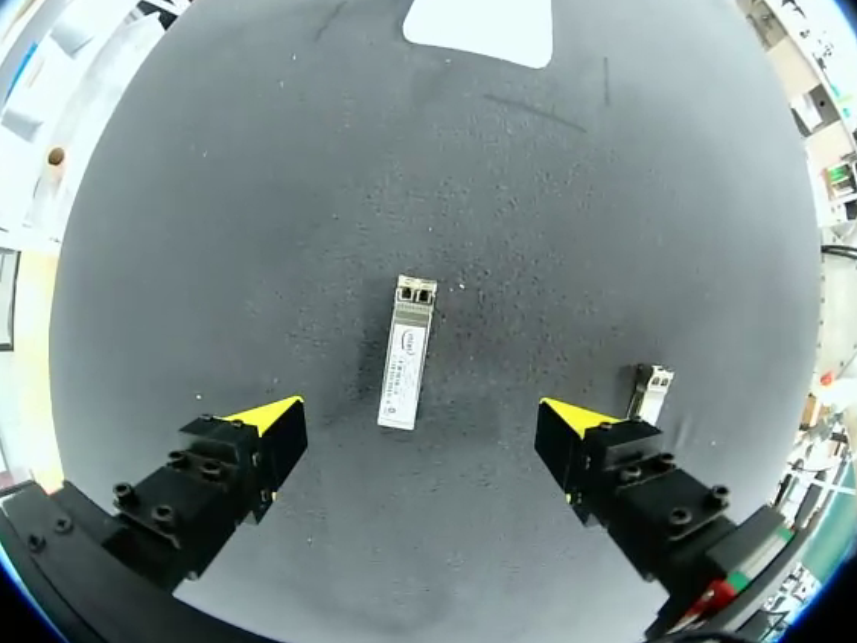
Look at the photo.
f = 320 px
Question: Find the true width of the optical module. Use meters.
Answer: 0.014

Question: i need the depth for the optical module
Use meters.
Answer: 0.114

